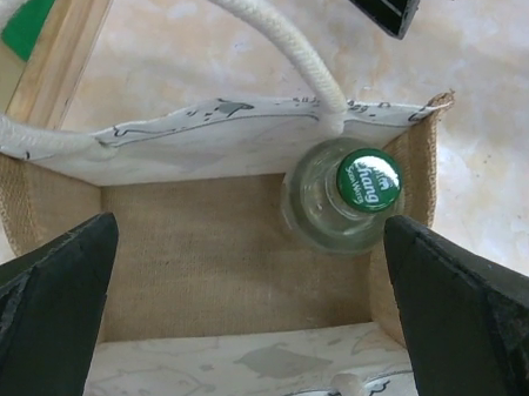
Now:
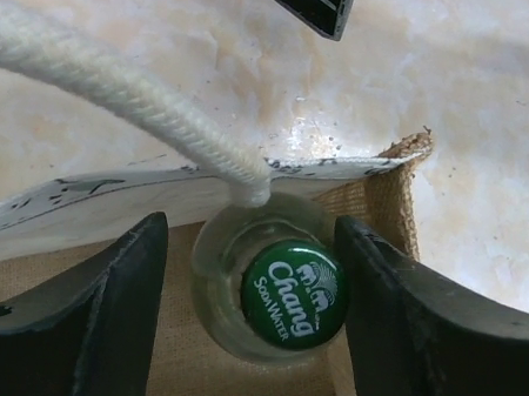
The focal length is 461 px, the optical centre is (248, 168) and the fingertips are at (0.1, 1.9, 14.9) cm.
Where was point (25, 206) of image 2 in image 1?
[192, 116]
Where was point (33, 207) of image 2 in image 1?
[194, 119]
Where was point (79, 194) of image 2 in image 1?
[221, 116]
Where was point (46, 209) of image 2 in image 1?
[198, 124]
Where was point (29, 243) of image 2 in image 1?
[157, 168]
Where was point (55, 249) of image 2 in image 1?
[168, 180]
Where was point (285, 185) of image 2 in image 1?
[353, 131]
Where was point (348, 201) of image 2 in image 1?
[396, 149]
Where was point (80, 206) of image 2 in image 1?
[216, 128]
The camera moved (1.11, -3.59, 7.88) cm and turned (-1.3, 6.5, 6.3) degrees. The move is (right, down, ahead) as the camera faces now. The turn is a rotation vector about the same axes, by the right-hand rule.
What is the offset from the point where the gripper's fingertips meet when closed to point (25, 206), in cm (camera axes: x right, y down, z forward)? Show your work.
Same point in image 1: (192, 116)
Lens distortion: small
Without the rotation = (192, 116) rotated by (1.3, -6.5, -6.3) degrees = (132, 114)
Parallax in x = 132 - 25 = 107 px
Pixels from centre = 132 - 248 = -116 px
Depth = (focal length * move right - pixels from centre * move ahead) / parallax = (461 * 1.11 - (-116) * 7.88) / 107 = (511.71 - (-914.08)) / 107 = 1425.79 / 107 = 13.3 cm
Right of the camera = (x - centre x) * depth / focal length = (25 - 248) * 13.3 / 461 = -6.4 cm
Down from the camera = (y - centre y) * depth / focal length = (206 - 168) * 13.3 / 461 = 1.1 cm
From the fingertips = (right, down, depth) - fingertips = (-6.4, 1.1, 13.3) - (0.1, 1.9, 14.9) = (-6.5, -0.8, -1.6) cm
Between the fingers? no
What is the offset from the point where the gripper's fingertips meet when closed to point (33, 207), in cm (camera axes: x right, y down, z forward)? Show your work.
Same point in image 1: (194, 119)
Lens distortion: small
Without the rotation = (194, 119) rotated by (1.3, -6.5, -6.3) degrees = (134, 117)
Parallax in x = 134 - 33 = 101 px
Pixels from centre = 134 - 248 = -114 px
Depth = (focal length * move right - pixels from centre * move ahead) / parallax = (461 * 1.11 - (-114) * 7.88) / 101 = (511.71 - (-898.32)) / 101 = 1410.03 / 101 = 14.0 cm
Right of the camera = (x - centre x) * depth / focal length = (33 - 248) * 14.0 / 461 = -6.5 cm
Down from the camera = (y - centre y) * depth / focal length = (207 - 168) * 14.0 / 461 = 1.2 cm
From the fingertips = (right, down, depth) - fingertips = (-6.5, 1.2, 14.0) - (0.1, 1.9, 14.9) = (-6.6, -0.7, -0.9) cm
Between the fingers? no
